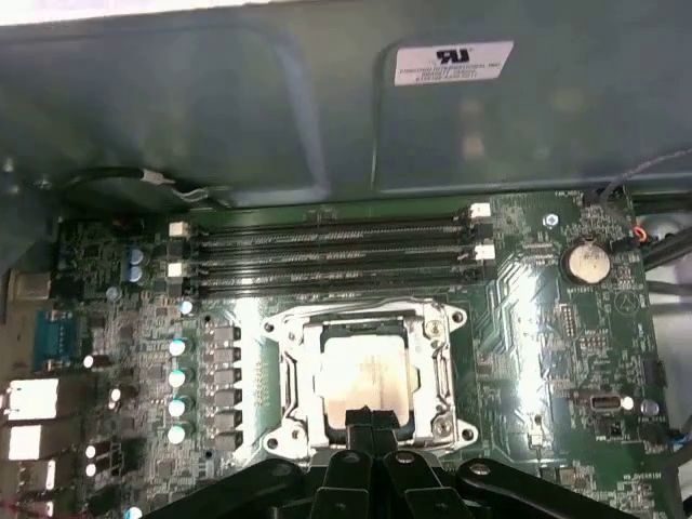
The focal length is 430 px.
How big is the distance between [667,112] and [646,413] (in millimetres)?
139

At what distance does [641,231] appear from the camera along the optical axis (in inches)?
7.80

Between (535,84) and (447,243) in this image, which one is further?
(447,243)

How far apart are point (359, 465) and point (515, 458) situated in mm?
131

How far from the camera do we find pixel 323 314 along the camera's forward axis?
0.710ft

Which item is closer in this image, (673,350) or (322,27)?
(322,27)

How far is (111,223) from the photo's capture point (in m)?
0.22

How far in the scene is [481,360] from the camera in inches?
8.36

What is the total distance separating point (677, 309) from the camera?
22.7cm

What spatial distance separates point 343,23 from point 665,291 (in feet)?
0.74

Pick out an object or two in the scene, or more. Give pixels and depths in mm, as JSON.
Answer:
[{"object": "green motherboard", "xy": [541, 325], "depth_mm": 214}, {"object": "cpu", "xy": [364, 376], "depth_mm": 206}]

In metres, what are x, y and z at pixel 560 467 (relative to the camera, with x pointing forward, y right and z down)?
(0.202, 0.103, 0.097)

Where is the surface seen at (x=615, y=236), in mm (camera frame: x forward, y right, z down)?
(219, 140, -15)

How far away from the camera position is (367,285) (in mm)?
219

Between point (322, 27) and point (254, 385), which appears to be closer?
point (322, 27)

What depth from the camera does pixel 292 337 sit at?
214 millimetres

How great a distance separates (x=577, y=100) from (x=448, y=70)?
5.2 centimetres

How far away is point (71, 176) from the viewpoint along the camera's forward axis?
0.17 meters
